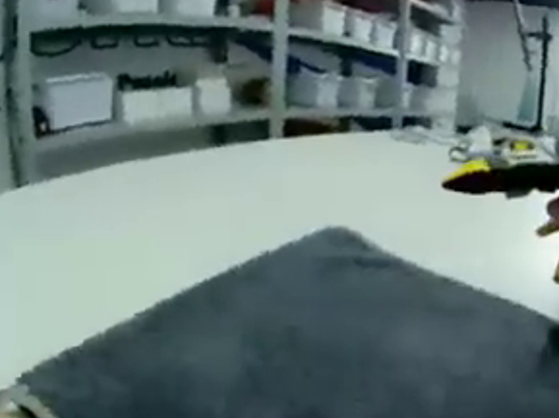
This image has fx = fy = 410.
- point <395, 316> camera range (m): 0.29
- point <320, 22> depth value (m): 2.77
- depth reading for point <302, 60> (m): 3.54
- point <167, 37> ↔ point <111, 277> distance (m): 2.61
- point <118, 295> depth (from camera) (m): 0.34
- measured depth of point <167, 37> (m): 2.57
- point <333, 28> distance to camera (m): 2.84
